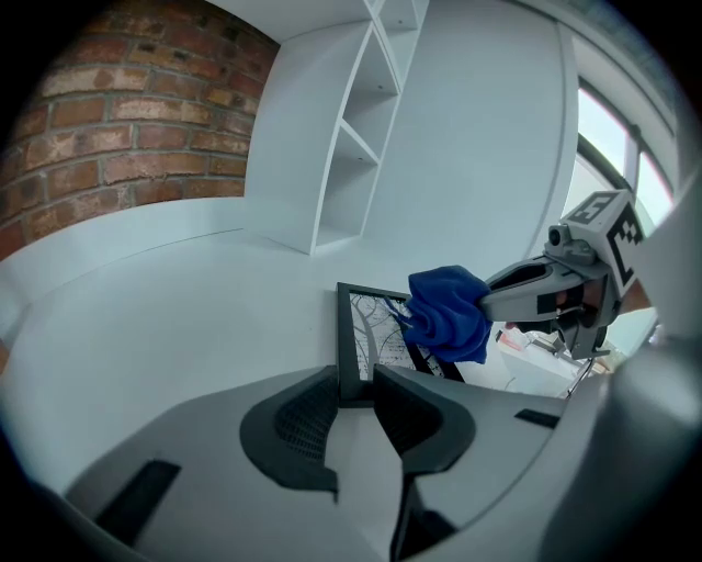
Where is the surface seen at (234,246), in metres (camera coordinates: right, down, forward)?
(-0.228, -0.068, 0.275)

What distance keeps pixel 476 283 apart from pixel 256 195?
1.418ft

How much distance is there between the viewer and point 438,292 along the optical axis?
0.151 m

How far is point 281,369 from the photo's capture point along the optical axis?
0.113 meters

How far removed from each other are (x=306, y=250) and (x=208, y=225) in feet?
0.768

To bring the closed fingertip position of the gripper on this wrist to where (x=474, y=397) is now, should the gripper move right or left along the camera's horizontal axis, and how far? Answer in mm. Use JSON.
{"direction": "right", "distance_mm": 43}

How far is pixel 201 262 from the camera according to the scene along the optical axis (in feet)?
0.654

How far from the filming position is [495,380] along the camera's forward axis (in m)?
0.136

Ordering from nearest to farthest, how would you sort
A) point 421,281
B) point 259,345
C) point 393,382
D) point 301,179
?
1. point 393,382
2. point 259,345
3. point 421,281
4. point 301,179

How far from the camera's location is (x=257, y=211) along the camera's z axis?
0.335 m

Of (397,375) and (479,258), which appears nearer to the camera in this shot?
(397,375)

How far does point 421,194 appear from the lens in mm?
470

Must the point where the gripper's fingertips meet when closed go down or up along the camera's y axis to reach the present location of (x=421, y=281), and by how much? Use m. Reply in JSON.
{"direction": "up", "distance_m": 0.054}

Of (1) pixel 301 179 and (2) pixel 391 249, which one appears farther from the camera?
(2) pixel 391 249

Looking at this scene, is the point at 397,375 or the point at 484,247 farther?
the point at 484,247

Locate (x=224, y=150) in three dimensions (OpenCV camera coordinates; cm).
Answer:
(-32.4, -33.0, 28.8)

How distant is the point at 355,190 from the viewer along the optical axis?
1.608 feet

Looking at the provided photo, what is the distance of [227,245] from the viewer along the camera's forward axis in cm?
27.1

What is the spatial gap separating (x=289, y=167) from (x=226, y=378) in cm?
33.8

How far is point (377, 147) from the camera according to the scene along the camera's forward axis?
41.5 cm

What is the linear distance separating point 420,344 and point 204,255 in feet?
1.110

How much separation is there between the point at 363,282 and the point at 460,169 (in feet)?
1.628

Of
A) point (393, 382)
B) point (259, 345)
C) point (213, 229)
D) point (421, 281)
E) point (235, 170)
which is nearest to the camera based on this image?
point (393, 382)

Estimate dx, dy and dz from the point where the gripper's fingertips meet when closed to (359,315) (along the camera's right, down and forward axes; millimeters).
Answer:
(-1, -16, 71)

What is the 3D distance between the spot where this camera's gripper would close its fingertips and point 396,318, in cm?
9.2

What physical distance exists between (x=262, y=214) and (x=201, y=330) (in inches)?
11.79

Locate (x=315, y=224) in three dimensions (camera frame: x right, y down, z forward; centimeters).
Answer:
(-6.9, -10.6, 29.2)
